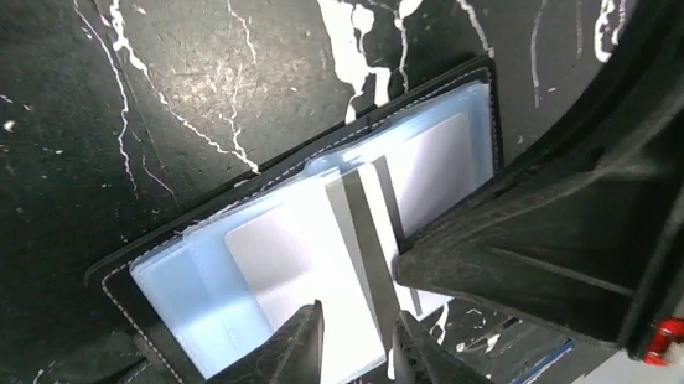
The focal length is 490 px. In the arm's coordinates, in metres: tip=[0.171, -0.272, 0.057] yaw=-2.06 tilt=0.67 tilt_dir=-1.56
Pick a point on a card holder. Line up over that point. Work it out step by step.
Card holder: pixel (110, 275)
Where the gripper would land: (303, 266)
Gap right in the picture ~ -0.059 m
Gap up in the picture ~ 0.014 m
Picture right, in the arm's axes = (cos(yaw), sin(yaw)) = (cos(-2.06), sin(-2.06)) = (-0.470, -0.883)
Picture up, in the arm's axes = (-sin(yaw), cos(yaw)) = (0.883, -0.470)
Move = gap right * picture right + gap up * picture up = -0.059 * (-0.470, -0.883) + 0.014 * (0.883, -0.470) = (0.040, 0.046) m
Target = tip + move = (0.171, -0.272) + (0.040, 0.046) = (0.211, -0.226) m
Length of the move = sqrt(0.040**2 + 0.046**2) = 0.061 m
Lined up already (within 0.02 m)? 0.061 >= 0.02, so no
